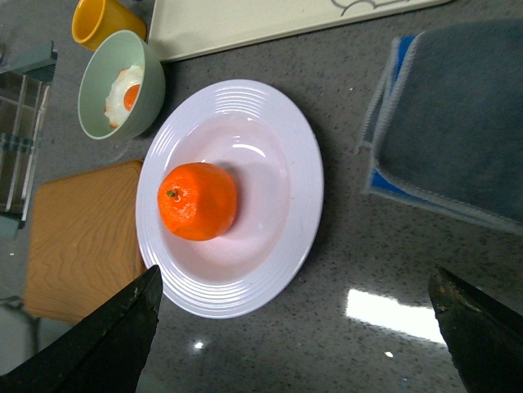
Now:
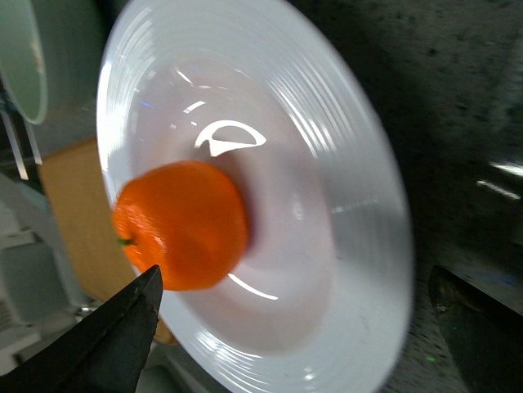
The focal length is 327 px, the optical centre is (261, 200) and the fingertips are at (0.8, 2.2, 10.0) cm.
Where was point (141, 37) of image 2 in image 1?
[209, 100]
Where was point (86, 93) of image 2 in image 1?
[139, 131]
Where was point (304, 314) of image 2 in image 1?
[265, 250]
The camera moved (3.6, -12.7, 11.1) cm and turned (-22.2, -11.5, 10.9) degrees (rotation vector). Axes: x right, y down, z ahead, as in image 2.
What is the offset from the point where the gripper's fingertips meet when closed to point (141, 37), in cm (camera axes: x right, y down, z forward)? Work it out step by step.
Match in image 1: (209, 100)
Lens distortion: small
Corrected for the turn = (209, 100) rotated by (22.2, 11.5, -10.9) degrees = (236, -53)
Disparity in x = 236 − 141 = 95 px
Pixels from centre = 236 − 261 = -25 px
Depth = (focal length × move right − pixels from centre × move ahead) ÷ disparity = (327 × 3.6 − (-25) × 11.1) ÷ 95 = (1177.2 − (-277.5)) ÷ 95 = 1454.7 ÷ 95 = 15.3 cm
Right of the camera = (x − centre x) × depth ÷ focal length = (141 − 261) × 15.3 ÷ 327 = -5.6 cm
Down from the camera = (y − centre y) × depth ÷ focal length = (37 − 200) × 15.3 ÷ 327 = -7.6 cm
Offset = (right, down, depth) − fingertips = (-5.6, -7.6, 15.3) − (0.8, 2.2, 10.0) = (-6.4, -9.8, 5.3) cm
Between the fingers? no
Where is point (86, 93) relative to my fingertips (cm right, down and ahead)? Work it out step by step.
Match in image 1: (139, 131)
Lens distortion: small
Corrected for the turn = (139, 131) rotated by (22.2, 11.5, -10.9) degrees = (172, 11)
Disparity in x = 172 − 86 = 86 px
Pixels from centre = 172 − 261 = -89 px
Depth = (focal length × move right − pixels from centre × move ahead) ÷ disparity = (327 × 3.6 − (-89) × 11.1) ÷ 86 = (1177.2 − (-987.9)) ÷ 86 = 2165.1 ÷ 86 = 25.2 cm
Right of the camera ≈ -13.7 cm
Down from the camera ≈ -8.3 cm
Offset = (right, down, depth) − fingertips = (-13.7, -8.3, 25.2) − (0.8, 2.2, 10.0) = (-14.5, -10.5, 15.2) cm
Between the fingers? no
